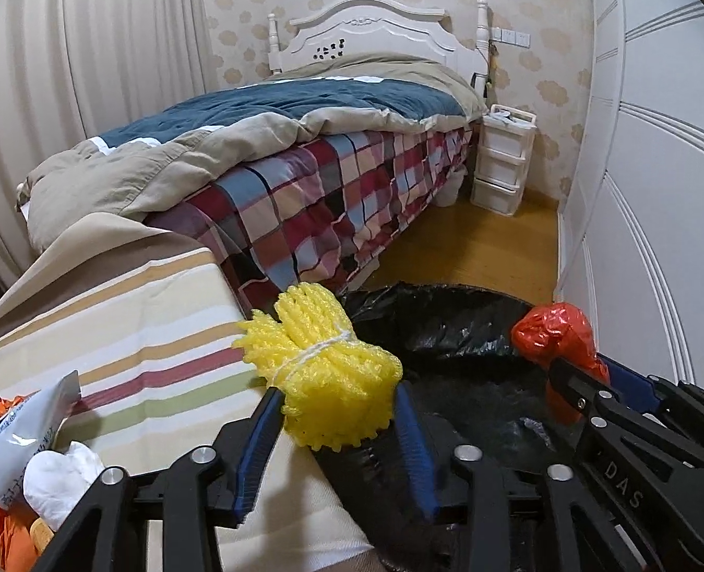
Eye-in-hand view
Could you figure out which of pixel <428, 189> and pixel <441, 316> is farther away?

The farther one is pixel <428, 189>.

Could you figure out which of pixel <476, 425> and pixel <508, 228> is farther away?

The farther one is pixel <508, 228>.

Could you figure out which of pixel <581, 466> and pixel <549, 430> is farther away?

The farther one is pixel <549, 430>.

Depth estimate for pixel <60, 299>, please. (in cm)

Looks like 20.5 centimeters.

How far is pixel <549, 430> located from pixel <428, 189>? (in cm)

That's roughly 97.4 centimeters.

